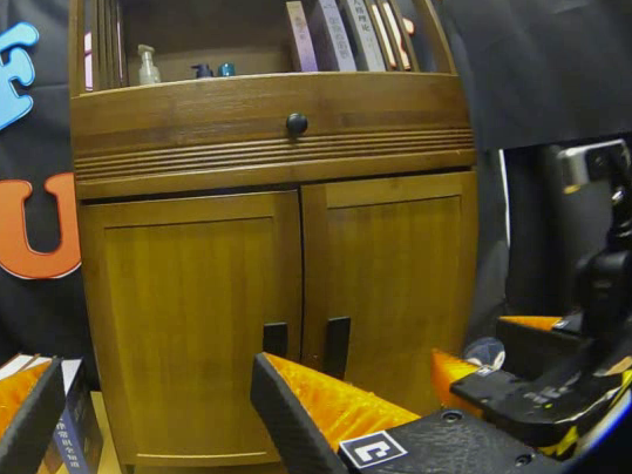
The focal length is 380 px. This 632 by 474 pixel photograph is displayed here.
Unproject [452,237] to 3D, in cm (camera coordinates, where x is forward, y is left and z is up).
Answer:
(51.4, -19.8, -0.5)

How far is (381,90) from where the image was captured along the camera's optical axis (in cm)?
45.2

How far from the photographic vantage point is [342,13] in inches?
26.23

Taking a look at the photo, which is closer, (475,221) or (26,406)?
(26,406)

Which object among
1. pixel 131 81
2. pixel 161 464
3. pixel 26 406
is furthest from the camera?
pixel 131 81

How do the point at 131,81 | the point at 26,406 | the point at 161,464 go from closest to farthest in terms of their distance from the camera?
1. the point at 26,406
2. the point at 161,464
3. the point at 131,81

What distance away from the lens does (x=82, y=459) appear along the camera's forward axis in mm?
416

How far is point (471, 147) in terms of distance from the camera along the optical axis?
495mm

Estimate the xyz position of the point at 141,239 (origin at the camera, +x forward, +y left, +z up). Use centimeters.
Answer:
(39.0, 19.5, -0.6)

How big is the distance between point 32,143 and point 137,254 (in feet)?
2.009

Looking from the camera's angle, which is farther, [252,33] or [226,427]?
[252,33]

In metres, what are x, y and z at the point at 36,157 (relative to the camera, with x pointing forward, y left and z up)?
(0.689, 0.651, 0.212)

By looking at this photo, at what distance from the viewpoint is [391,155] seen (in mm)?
461

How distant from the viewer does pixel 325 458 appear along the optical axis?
0.087 metres

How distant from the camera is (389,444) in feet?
0.290

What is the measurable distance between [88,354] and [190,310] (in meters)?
0.615

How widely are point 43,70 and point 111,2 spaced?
0.323 m

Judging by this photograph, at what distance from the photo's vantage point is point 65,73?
0.686 m

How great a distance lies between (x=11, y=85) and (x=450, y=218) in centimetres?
101.9

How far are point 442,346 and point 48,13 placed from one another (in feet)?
4.059

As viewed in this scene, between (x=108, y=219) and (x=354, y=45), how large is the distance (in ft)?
1.942

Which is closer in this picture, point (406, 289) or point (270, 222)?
point (270, 222)

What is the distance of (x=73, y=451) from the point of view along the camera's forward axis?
407 millimetres
